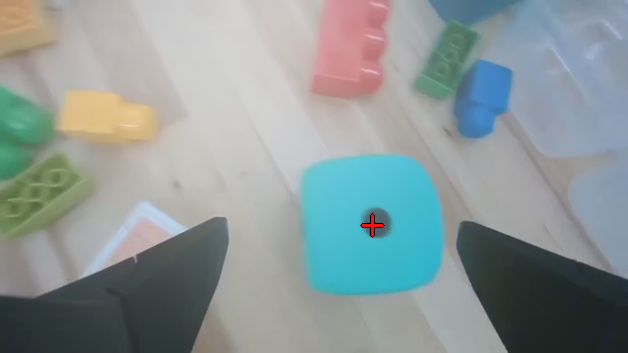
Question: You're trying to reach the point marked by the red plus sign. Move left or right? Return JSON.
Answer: {"result": "right"}

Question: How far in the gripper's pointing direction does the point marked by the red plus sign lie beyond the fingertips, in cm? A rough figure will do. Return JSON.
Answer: {"result_cm": 6}

